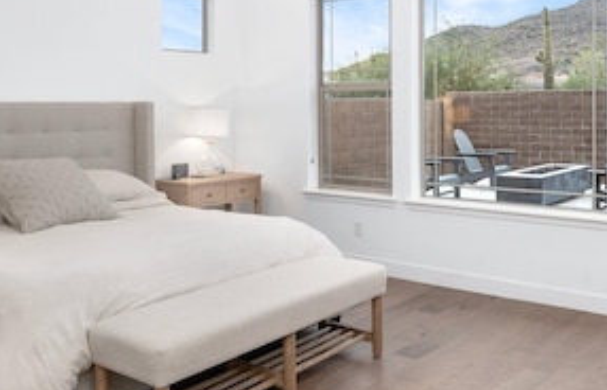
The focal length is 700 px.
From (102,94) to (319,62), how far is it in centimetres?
162

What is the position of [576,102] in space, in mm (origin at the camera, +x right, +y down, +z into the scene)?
(1694, -572, 4165)

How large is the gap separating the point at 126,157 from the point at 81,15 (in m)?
1.04

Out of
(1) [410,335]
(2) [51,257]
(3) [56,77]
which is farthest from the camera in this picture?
(3) [56,77]

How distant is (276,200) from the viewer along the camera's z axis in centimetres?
579

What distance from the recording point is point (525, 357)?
3.43m

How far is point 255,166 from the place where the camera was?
5.90m

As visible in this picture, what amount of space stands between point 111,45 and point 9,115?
0.93 m

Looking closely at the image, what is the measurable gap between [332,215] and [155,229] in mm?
1940

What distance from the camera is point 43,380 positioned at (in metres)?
2.61

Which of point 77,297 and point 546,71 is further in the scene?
point 546,71

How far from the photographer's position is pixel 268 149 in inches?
228

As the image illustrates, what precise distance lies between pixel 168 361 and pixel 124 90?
10.4ft

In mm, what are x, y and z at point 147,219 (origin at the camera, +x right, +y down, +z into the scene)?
(-866, 128, 4081)

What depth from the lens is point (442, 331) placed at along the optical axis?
3.85 metres

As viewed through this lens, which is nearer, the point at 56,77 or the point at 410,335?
the point at 410,335

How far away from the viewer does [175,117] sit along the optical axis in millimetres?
5547

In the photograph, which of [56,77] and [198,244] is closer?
[198,244]

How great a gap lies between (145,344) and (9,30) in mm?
2922

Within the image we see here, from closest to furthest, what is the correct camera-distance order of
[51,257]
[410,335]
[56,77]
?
[51,257]
[410,335]
[56,77]

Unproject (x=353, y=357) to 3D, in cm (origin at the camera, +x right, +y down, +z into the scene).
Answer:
(26, 80, 355)

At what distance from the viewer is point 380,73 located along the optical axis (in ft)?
16.8

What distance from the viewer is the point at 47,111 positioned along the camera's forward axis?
4.73m
